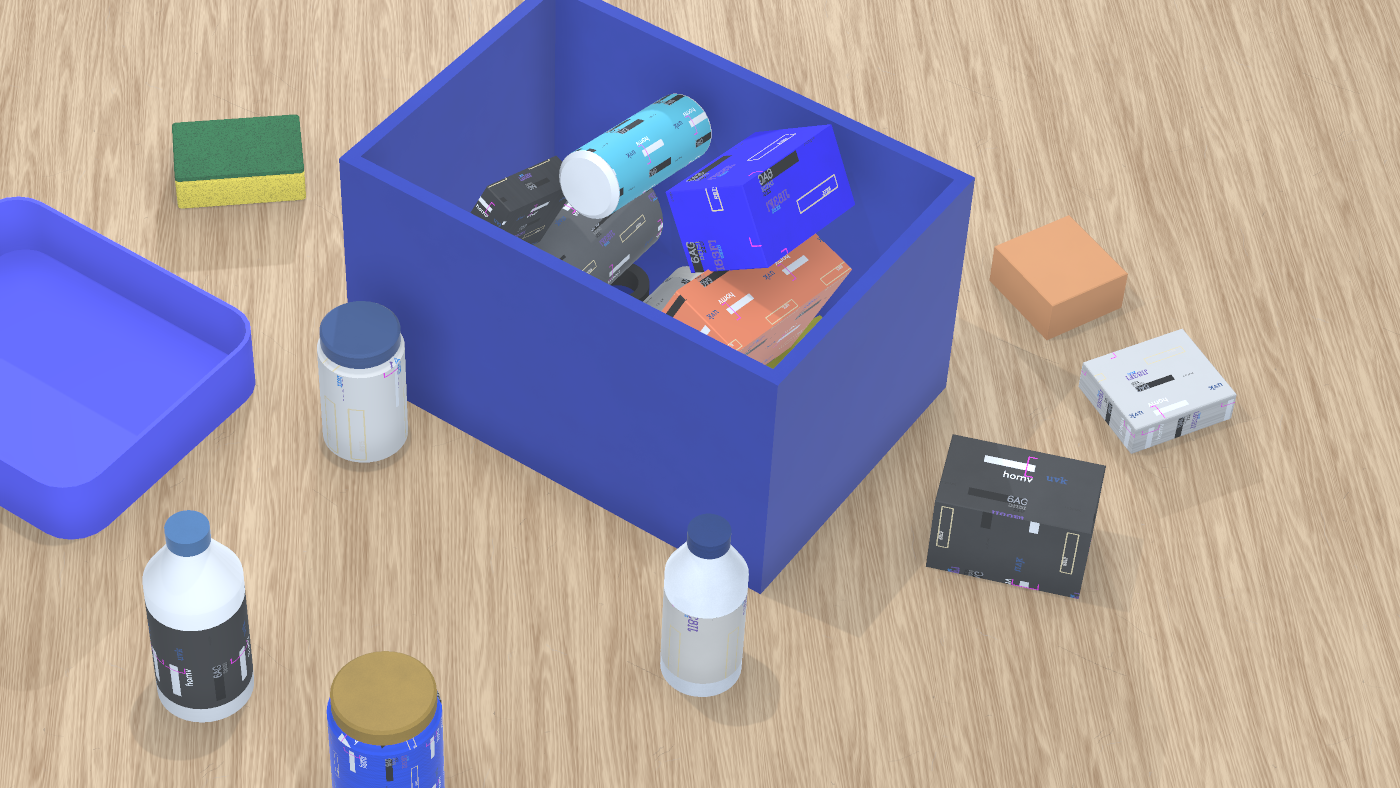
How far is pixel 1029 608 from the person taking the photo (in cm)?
228.3

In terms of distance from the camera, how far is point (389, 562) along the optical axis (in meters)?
2.29

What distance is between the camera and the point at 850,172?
7.653ft

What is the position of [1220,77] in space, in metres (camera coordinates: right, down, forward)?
(0.449, -0.273, 2.702)

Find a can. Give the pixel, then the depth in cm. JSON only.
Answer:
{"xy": [635, 156], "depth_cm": 229.7}

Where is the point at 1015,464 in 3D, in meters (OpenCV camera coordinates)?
(0.229, 0.051, 2.280)

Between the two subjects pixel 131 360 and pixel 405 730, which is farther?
pixel 131 360

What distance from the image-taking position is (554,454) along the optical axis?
2.33 m

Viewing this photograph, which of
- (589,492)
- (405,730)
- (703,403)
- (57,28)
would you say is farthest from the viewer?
(57,28)

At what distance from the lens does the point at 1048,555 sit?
2.26 metres

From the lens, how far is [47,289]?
8.084 feet

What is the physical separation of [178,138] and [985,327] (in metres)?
0.67

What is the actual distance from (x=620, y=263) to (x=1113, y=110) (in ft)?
1.65

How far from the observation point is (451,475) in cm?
235.0

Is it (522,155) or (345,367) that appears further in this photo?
(522,155)

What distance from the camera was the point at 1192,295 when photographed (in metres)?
2.52

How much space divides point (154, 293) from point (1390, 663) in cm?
97.6

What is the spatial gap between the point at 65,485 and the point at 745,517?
489 mm
